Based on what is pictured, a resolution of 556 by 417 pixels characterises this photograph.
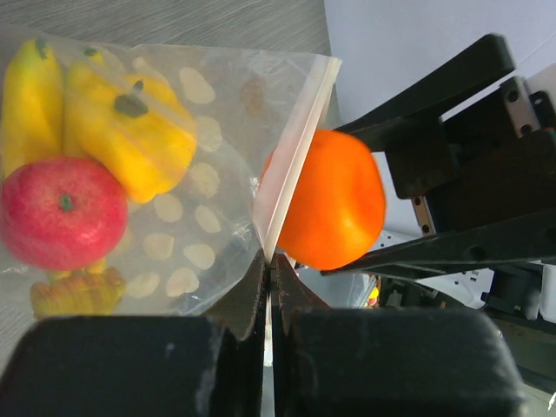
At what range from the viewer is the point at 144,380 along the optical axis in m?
0.030

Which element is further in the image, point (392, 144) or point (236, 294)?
point (392, 144)

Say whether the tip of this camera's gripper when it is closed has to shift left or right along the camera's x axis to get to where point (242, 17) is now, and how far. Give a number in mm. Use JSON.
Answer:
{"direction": "left", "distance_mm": 46}

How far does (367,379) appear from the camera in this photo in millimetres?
30

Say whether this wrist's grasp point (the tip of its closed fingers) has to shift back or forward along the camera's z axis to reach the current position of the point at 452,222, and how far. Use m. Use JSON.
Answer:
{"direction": "forward", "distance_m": 0.059}

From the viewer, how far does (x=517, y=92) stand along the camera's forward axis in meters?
0.178

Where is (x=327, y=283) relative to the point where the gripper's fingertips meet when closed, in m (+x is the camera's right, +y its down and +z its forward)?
(0.125, 0.162, 0.693)

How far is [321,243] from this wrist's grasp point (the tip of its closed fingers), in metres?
0.032

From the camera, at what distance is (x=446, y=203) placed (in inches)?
8.41

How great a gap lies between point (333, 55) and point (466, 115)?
555mm

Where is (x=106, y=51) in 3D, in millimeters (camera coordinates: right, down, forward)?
(-165, -152, 323)

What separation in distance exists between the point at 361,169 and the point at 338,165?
14 mm

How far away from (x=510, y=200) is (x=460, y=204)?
0.094 ft

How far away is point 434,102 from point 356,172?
6.8 cm

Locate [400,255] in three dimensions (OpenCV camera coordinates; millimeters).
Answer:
(67, 25, 189)

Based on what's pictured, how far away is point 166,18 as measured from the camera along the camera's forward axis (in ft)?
1.220

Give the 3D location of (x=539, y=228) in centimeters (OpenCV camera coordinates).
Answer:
(12.0, 0.8, 15.5)

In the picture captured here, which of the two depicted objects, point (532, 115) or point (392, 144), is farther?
point (392, 144)

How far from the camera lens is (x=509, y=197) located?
181 mm

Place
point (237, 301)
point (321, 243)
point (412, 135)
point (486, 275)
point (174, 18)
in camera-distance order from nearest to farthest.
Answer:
point (237, 301)
point (321, 243)
point (412, 135)
point (174, 18)
point (486, 275)

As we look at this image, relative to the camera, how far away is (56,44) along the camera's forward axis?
28.7 centimetres

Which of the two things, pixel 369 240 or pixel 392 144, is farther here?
pixel 392 144

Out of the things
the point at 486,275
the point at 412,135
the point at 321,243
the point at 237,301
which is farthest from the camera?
the point at 486,275

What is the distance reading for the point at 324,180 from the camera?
16.1 cm

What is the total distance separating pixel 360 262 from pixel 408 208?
0.700 metres

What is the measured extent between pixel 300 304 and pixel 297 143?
0.268ft

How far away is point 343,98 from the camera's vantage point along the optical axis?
760 mm
